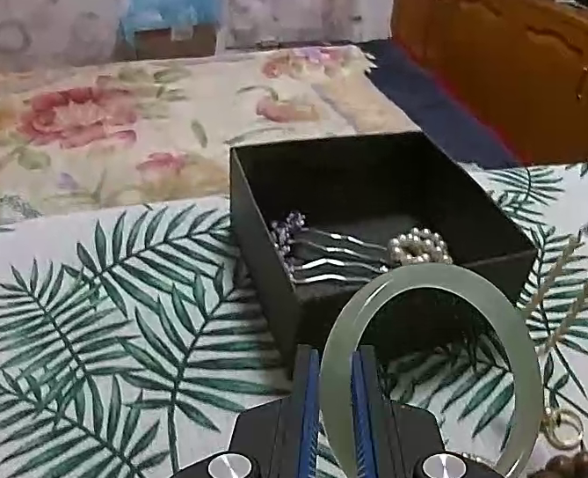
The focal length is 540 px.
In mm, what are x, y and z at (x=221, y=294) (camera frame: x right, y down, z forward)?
(-39, 30, 291)

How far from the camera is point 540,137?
1.559m

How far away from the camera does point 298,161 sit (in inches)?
12.55

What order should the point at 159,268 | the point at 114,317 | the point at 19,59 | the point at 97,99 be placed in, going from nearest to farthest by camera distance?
1. the point at 114,317
2. the point at 159,268
3. the point at 97,99
4. the point at 19,59

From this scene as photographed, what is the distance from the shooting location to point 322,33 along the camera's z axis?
6.884 ft

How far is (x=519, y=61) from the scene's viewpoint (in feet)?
5.178

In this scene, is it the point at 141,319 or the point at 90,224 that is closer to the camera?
the point at 141,319

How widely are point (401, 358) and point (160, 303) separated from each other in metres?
0.129

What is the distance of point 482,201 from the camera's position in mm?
287

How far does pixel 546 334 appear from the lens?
279 mm

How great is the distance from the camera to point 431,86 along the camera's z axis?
1.298 m

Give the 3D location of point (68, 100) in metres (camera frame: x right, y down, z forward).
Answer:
(-0.515, -0.308, 1.126)

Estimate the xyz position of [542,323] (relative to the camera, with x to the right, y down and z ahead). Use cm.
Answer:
(14.2, 4.9, 28.6)

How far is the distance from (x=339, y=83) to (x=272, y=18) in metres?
0.914

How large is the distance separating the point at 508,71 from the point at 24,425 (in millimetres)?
1767

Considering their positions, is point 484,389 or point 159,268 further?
point 159,268

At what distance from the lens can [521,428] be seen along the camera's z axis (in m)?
0.126

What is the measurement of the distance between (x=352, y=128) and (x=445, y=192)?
2.611 ft

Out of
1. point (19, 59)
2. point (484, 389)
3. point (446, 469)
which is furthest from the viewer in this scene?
point (19, 59)

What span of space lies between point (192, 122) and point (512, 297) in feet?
3.070

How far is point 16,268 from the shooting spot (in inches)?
11.51

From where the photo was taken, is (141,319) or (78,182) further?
(78,182)

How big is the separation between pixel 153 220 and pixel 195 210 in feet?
0.093
